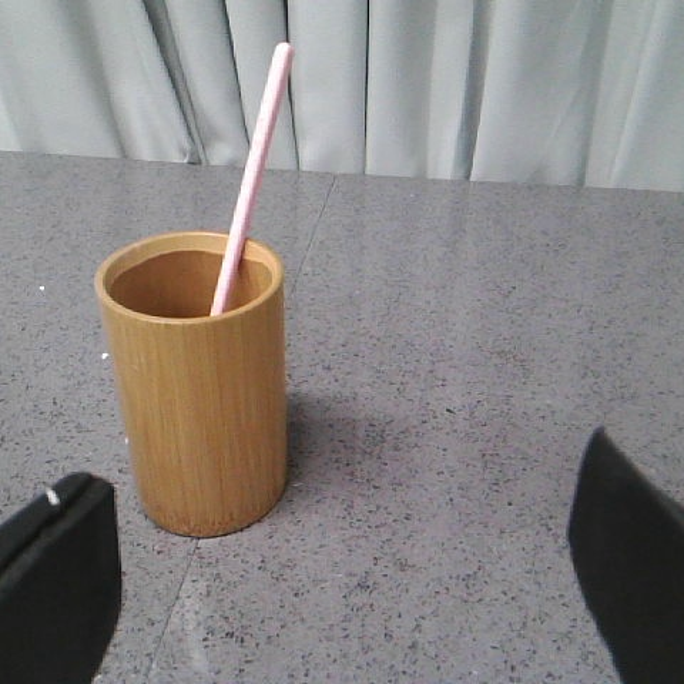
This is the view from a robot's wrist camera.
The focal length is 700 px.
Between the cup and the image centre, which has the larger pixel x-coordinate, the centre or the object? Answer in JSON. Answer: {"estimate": "the centre"}
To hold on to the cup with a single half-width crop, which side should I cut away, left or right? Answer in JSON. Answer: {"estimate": "right"}
